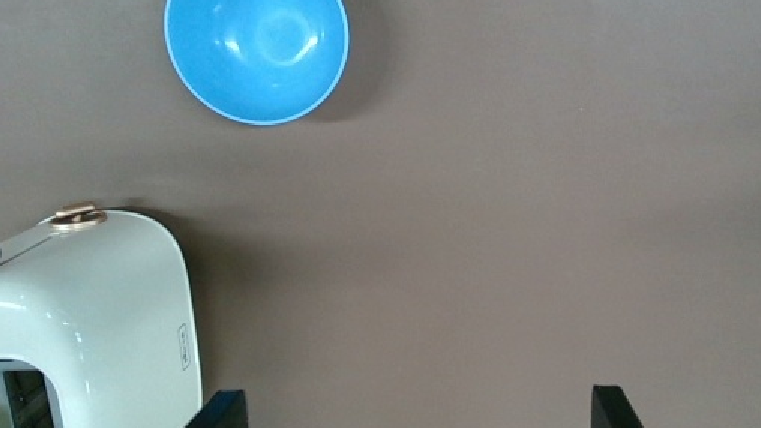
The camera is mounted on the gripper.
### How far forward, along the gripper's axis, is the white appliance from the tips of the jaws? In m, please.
0.212 m

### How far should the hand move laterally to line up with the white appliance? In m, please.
left 0.237 m

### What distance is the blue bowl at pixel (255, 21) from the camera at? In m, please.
0.464 m

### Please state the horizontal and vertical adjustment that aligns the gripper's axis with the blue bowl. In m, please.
left 0.153 m, then up 0.161 m

